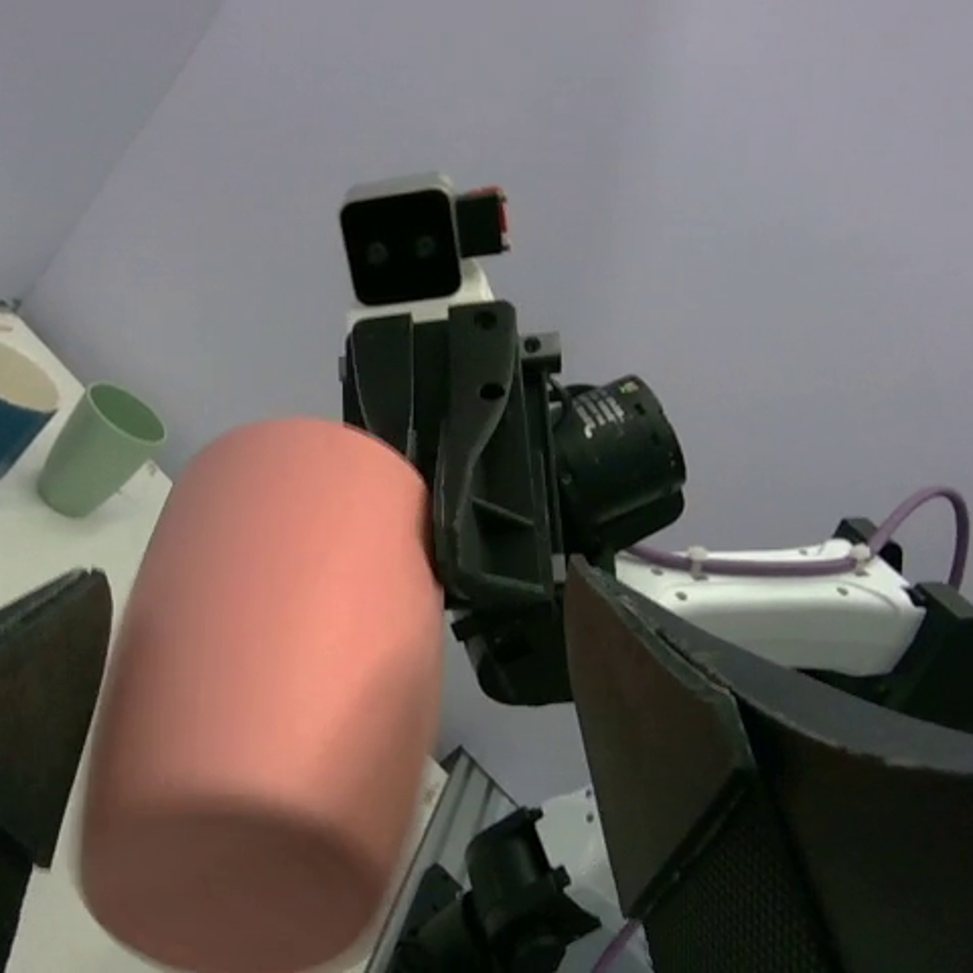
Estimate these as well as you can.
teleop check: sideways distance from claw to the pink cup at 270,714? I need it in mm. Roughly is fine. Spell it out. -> nine millimetres left
